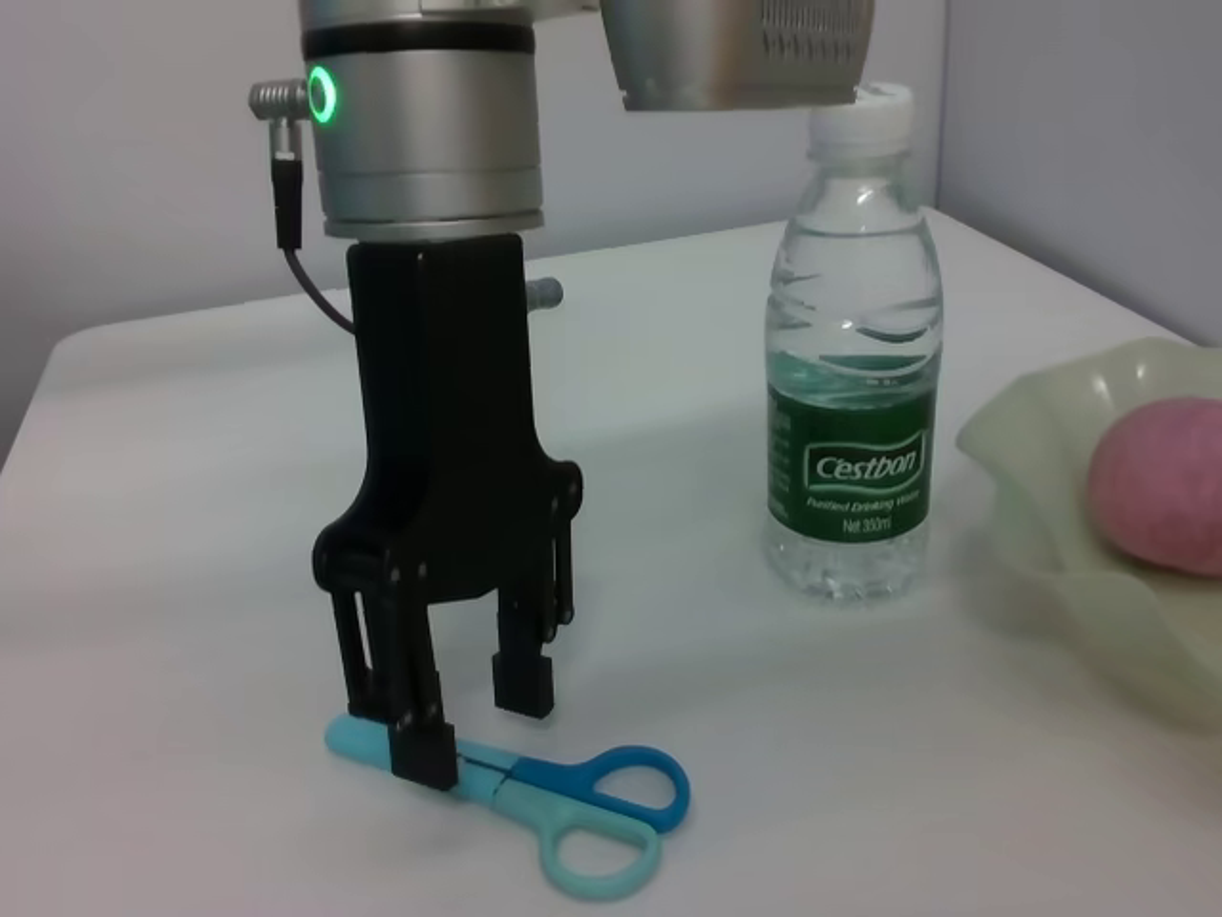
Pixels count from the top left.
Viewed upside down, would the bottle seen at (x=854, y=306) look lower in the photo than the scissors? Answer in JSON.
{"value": "yes"}
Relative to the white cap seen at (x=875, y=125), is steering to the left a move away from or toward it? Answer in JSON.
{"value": "away from"}
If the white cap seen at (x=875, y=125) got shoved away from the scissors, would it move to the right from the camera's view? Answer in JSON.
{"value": "yes"}
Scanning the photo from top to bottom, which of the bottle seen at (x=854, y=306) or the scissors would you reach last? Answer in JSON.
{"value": "the scissors"}
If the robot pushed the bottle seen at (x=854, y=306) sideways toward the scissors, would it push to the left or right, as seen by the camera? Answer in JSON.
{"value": "left"}
